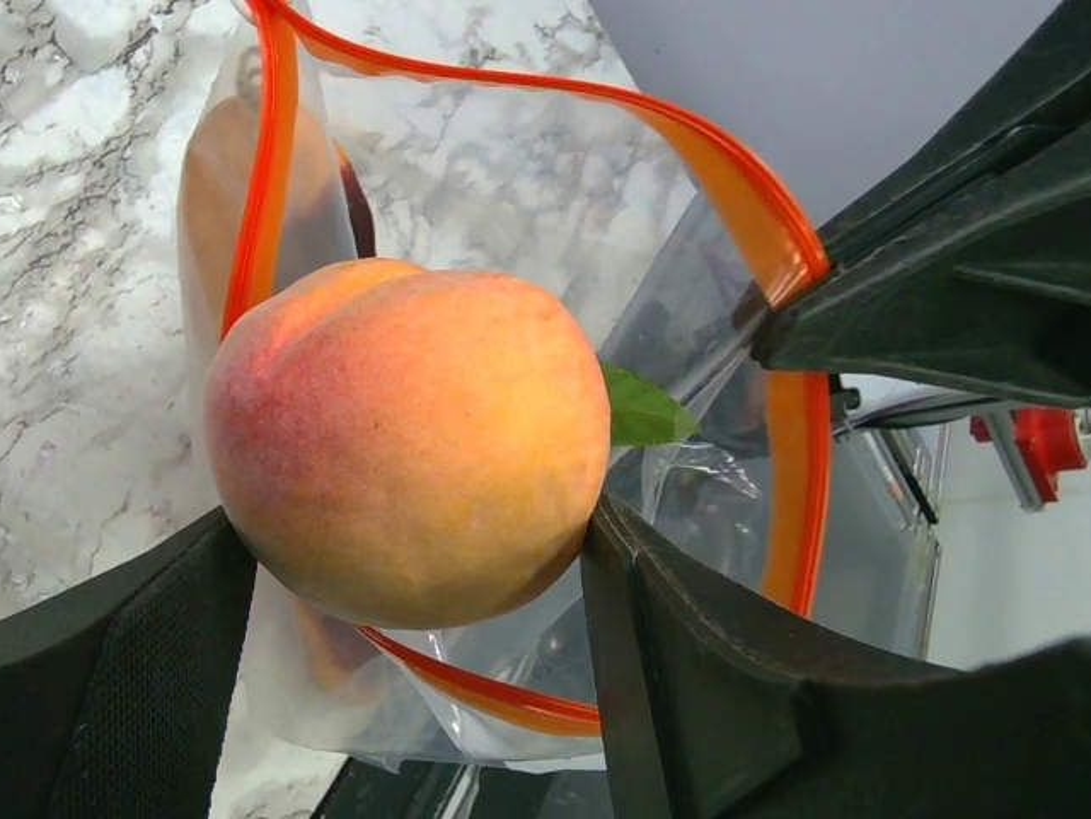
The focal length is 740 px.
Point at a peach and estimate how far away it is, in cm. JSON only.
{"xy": [404, 400], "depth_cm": 10.9}
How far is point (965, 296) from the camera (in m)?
0.140
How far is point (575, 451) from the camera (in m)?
0.118
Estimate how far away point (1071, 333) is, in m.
0.153
